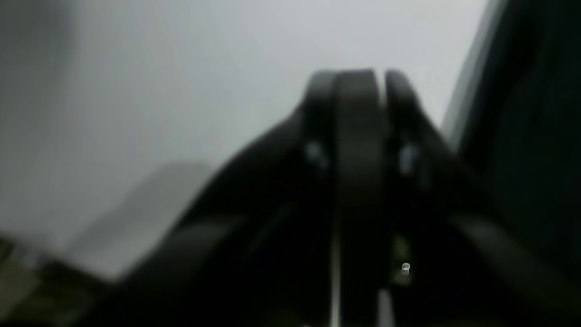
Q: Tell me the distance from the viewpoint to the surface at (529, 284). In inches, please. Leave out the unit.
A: 2.7
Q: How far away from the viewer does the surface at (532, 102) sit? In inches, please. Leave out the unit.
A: 8.4
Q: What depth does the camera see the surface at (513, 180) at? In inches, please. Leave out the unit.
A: 8.5
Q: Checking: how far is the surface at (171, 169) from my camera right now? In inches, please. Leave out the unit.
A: 9.0
